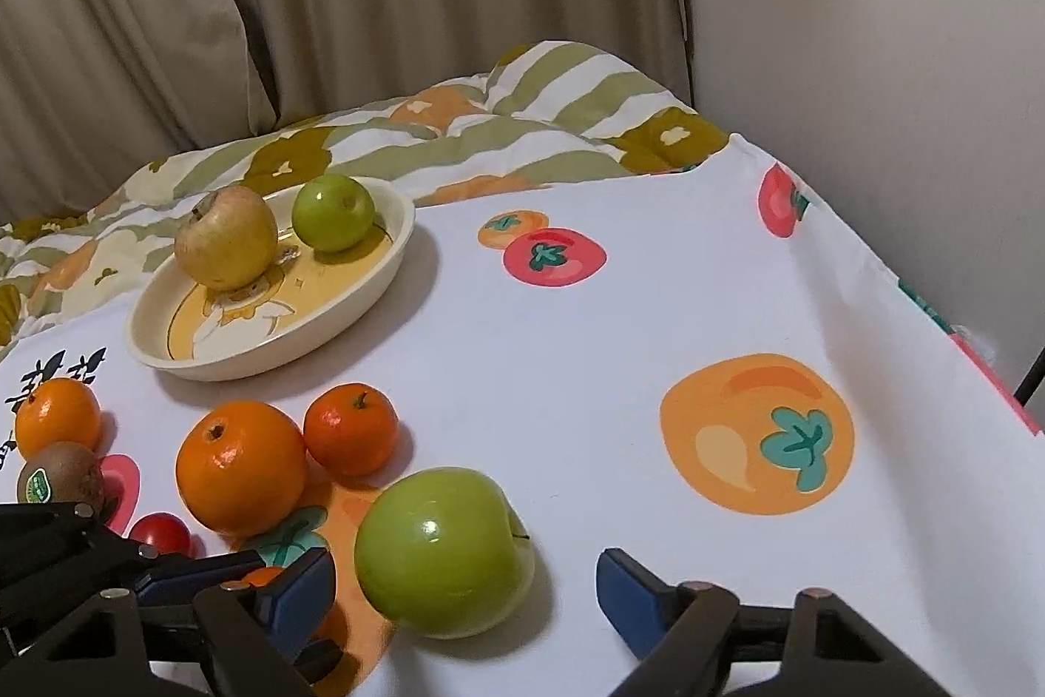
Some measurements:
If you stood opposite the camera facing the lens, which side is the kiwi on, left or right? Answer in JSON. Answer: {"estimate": "right"}
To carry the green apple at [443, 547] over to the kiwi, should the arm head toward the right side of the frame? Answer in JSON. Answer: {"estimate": "no"}
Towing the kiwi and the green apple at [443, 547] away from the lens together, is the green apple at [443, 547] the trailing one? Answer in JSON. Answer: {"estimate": "yes"}
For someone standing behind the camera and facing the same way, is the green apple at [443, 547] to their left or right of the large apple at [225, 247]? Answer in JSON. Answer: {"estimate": "right"}
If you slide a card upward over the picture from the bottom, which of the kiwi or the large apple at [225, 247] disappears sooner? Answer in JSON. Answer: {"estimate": "the kiwi"}
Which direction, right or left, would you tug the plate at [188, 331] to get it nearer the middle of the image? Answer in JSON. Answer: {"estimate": "right"}
